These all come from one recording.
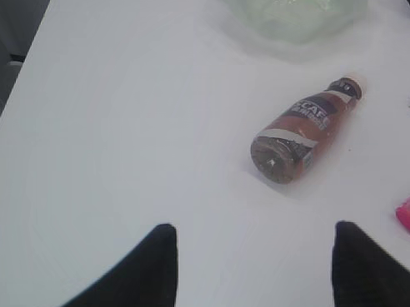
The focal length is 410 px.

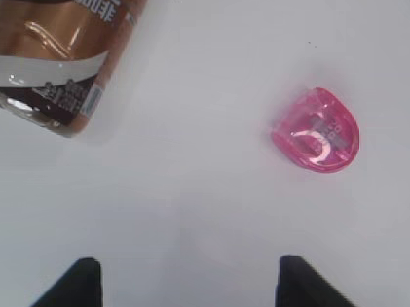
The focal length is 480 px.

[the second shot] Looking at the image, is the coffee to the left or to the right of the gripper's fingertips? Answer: left
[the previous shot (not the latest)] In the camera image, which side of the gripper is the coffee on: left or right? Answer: right
